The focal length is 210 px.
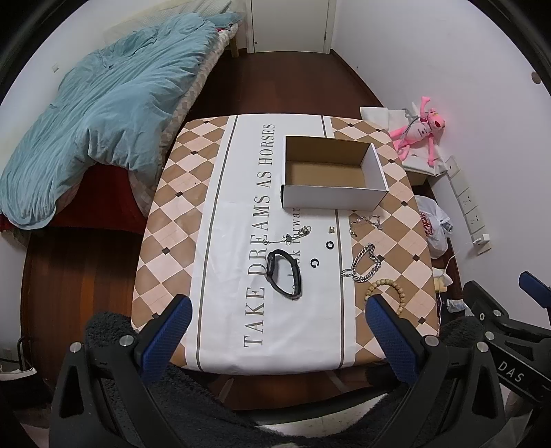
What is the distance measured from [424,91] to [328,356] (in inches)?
47.34

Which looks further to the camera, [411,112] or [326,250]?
[411,112]

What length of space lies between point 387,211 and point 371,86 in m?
1.442

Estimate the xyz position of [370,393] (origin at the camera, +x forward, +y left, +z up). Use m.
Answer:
(0.277, -0.173, -0.292)

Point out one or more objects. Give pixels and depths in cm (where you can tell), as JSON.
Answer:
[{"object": "table", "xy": [214, 241], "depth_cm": 35.4}, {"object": "blue duvet", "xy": [103, 110]}, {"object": "black watch", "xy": [283, 274], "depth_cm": 33.2}, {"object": "wooden bead bracelet", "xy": [385, 286]}, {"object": "silver chain bracelet", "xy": [363, 263]}, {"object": "open empty cardboard box", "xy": [332, 198], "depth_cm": 34.5}]

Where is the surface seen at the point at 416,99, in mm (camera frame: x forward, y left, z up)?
(764, -749, 719)

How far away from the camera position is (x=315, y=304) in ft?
1.024

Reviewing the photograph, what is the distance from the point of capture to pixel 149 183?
44.8cm

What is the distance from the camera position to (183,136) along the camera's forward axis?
1.533 feet

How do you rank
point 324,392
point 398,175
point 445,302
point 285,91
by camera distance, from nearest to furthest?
point 398,175 < point 324,392 < point 445,302 < point 285,91

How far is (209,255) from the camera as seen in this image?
13.54 inches

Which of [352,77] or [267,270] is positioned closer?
[267,270]

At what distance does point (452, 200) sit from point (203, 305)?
1.024 m

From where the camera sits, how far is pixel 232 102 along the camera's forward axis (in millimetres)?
1230

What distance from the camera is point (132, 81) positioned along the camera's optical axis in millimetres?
380

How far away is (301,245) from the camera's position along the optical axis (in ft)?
1.154

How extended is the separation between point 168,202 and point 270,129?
0.956 ft

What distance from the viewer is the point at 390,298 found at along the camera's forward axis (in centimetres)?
30.9
